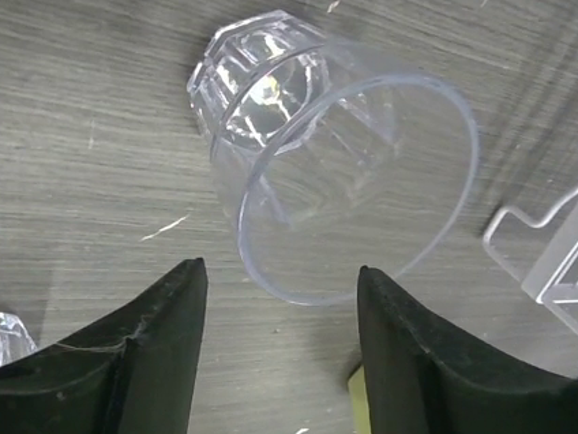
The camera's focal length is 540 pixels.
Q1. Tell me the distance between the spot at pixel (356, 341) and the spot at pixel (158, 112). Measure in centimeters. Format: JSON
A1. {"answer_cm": 22.6}

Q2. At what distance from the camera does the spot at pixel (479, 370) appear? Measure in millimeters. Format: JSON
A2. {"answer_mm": 76}

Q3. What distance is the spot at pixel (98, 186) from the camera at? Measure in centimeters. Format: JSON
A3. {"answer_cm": 22.3}

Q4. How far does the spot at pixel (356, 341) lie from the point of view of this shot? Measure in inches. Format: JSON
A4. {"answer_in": 14.6}

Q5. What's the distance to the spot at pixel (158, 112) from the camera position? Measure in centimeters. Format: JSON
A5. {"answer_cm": 21.4}

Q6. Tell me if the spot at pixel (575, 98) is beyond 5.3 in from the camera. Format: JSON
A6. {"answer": true}

